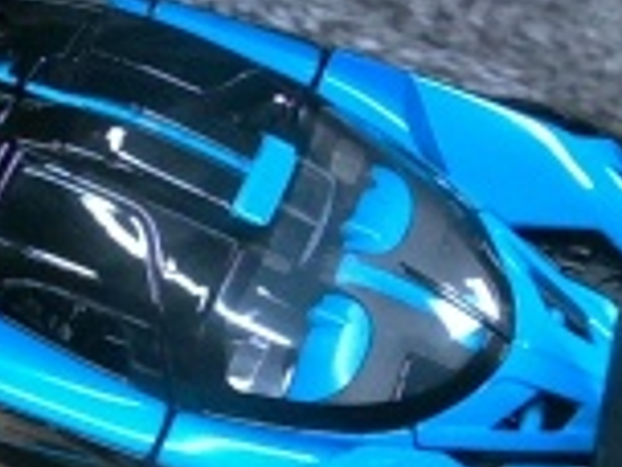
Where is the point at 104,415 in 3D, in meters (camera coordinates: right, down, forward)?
(-0.021, 0.019, 0.089)

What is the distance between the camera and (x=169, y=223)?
9.4 centimetres

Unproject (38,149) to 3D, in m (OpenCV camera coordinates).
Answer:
(-0.030, -0.009, 0.095)

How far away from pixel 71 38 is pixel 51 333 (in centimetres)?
3.6

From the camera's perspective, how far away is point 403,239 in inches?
4.19

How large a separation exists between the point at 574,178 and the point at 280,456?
0.053m

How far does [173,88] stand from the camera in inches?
4.03

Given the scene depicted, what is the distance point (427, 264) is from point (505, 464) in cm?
2.4

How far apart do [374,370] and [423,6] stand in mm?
51

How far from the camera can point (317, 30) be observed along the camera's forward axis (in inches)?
4.85

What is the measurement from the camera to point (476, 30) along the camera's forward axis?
122 mm

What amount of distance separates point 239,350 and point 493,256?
0.034 meters

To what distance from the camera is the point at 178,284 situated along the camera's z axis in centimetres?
9.3

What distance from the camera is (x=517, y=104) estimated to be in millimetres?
122

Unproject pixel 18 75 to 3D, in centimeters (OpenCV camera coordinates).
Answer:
(-3.3, -1.8, 9.9)

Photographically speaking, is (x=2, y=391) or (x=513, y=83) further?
(x=513, y=83)

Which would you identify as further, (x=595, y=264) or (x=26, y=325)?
(x=595, y=264)

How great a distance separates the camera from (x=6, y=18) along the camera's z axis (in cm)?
10.6

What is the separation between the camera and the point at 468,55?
123 millimetres

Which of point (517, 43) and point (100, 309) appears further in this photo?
point (517, 43)

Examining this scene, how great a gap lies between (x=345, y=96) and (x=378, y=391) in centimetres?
3.9
